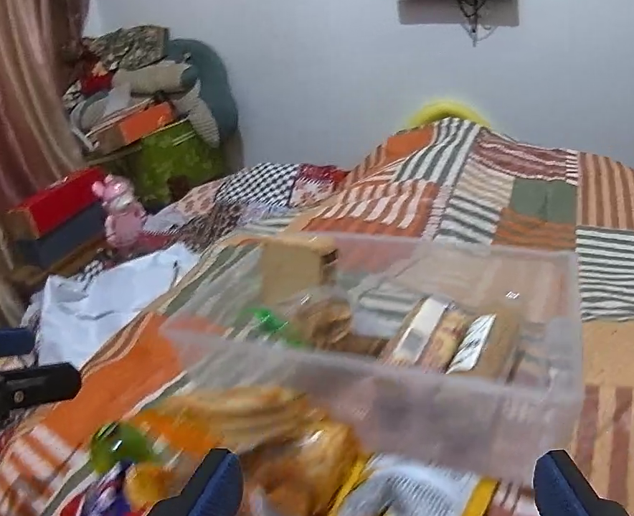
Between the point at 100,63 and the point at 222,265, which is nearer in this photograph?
the point at 222,265

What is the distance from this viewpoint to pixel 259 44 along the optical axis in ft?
5.528

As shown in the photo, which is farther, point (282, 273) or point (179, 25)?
point (179, 25)

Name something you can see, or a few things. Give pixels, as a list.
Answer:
- clear plastic bin (399, 386)

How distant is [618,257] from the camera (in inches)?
19.31

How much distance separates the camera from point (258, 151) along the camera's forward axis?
1.937m

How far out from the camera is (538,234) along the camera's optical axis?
1.900 feet

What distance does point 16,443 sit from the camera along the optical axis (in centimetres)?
32.0

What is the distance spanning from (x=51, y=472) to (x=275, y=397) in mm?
220

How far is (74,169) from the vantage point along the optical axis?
167.8cm

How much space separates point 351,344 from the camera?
304 millimetres

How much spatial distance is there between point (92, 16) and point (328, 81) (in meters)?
1.369

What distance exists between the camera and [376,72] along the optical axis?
5.140 ft

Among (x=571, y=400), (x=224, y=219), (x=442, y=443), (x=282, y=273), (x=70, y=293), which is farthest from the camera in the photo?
(x=224, y=219)

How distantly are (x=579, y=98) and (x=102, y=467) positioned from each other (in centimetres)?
163.3

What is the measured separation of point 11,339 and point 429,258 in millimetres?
310

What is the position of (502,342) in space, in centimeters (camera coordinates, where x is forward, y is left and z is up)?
(26.5, -11.9, -5.2)

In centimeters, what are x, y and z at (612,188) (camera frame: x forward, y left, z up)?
(61.4, -47.8, 13.9)
